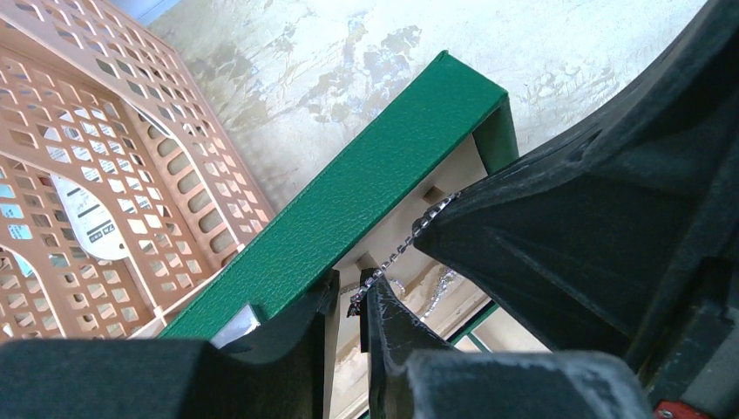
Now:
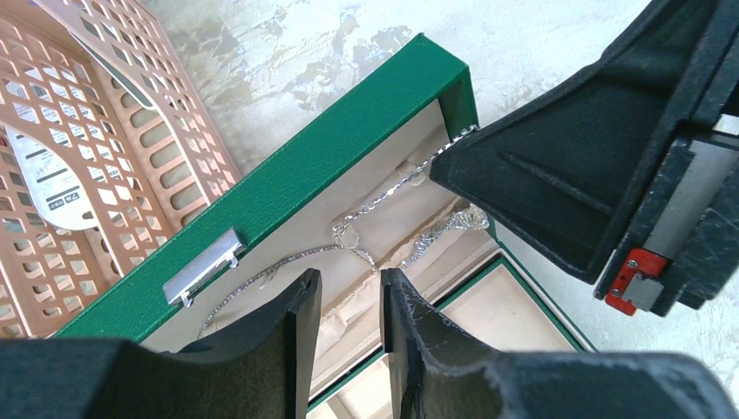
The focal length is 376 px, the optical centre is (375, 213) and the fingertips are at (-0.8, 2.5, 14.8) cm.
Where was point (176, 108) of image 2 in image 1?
[194, 135]
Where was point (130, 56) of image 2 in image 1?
[146, 89]
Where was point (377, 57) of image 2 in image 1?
[389, 61]
